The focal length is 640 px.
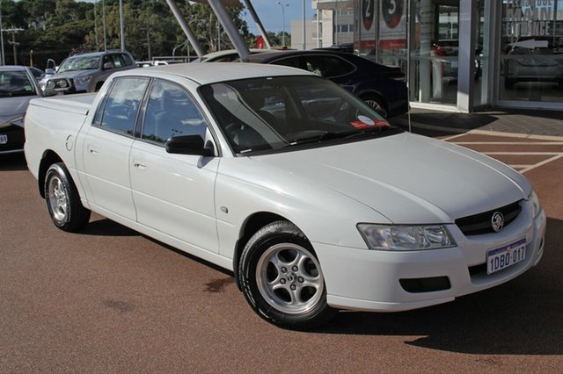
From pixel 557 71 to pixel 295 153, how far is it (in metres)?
11.1

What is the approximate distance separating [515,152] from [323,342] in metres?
6.81

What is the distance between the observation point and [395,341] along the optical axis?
3.77m

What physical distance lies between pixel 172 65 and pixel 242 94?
3.86ft

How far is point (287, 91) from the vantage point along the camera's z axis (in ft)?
16.9

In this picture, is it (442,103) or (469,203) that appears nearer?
(469,203)

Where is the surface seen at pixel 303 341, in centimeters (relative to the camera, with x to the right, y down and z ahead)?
(13, 92, 380)

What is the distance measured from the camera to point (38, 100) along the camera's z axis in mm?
6902

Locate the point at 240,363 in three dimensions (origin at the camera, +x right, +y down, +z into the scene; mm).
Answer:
(-229, 989, 3570)

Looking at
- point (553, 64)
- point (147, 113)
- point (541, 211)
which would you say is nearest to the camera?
point (541, 211)

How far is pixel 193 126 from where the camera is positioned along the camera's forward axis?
4672 mm

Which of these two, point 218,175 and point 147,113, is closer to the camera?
point 218,175

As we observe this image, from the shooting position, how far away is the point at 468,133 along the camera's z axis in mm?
11523

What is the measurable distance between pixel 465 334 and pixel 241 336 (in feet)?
4.43

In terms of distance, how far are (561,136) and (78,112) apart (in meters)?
8.00

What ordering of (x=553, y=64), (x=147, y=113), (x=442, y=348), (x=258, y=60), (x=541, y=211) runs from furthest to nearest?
(x=553, y=64) → (x=258, y=60) → (x=147, y=113) → (x=541, y=211) → (x=442, y=348)

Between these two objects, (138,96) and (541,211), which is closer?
(541,211)

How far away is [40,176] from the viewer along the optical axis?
6645mm

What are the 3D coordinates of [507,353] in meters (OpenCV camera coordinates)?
(1.26, 0.93, 3.55)

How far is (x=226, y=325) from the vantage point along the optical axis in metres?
4.06

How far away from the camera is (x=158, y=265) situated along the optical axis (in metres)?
5.22

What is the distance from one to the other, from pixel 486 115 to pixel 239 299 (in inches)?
399

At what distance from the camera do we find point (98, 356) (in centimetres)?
370
